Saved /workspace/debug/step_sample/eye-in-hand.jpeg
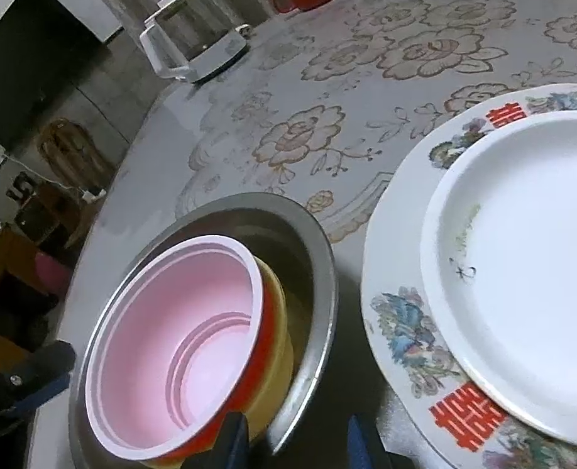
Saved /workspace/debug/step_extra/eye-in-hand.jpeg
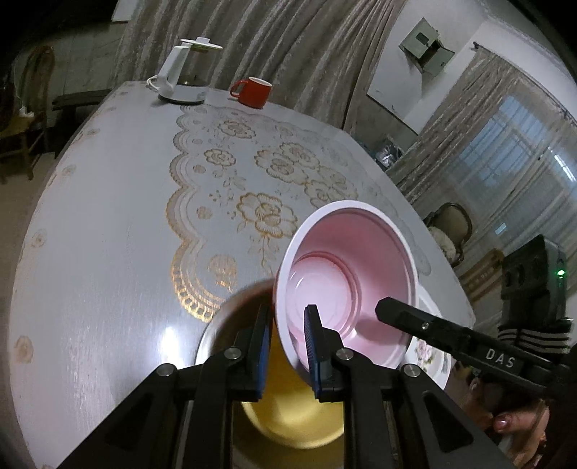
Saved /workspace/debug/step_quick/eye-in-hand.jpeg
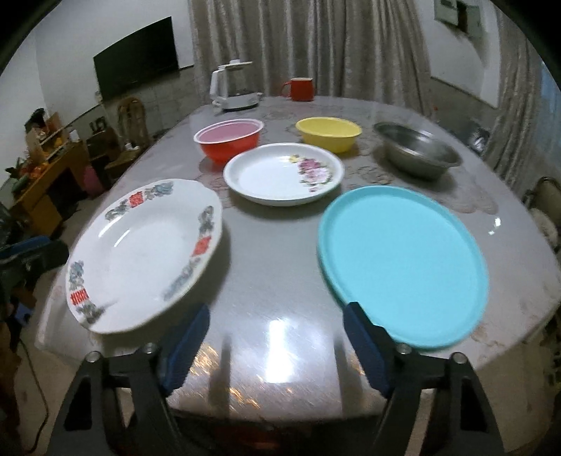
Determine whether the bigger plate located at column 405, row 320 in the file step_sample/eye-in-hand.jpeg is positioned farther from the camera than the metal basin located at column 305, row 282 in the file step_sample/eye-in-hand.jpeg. no
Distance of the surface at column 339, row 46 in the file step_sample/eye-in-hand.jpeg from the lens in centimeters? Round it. 44 cm
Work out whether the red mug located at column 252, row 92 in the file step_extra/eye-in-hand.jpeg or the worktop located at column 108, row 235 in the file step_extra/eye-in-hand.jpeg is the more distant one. the red mug
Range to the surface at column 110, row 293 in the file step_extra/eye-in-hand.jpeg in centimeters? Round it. 15 cm
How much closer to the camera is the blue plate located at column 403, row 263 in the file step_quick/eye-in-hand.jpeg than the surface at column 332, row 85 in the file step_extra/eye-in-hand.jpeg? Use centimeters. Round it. 123 cm
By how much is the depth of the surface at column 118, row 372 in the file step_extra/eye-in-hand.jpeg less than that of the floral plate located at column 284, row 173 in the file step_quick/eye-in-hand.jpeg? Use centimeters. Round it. 17 cm
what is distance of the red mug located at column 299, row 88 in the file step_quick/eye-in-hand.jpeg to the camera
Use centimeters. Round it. 61 cm
